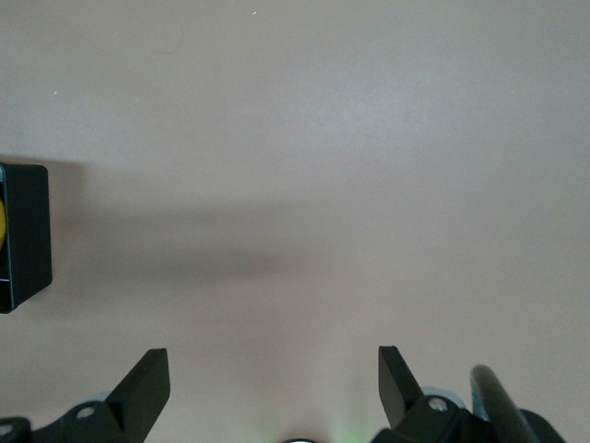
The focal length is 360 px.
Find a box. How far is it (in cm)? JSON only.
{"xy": [23, 236], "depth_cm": 56.3}
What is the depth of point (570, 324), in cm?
63.9
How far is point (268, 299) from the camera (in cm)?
65.6
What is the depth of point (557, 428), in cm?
68.1
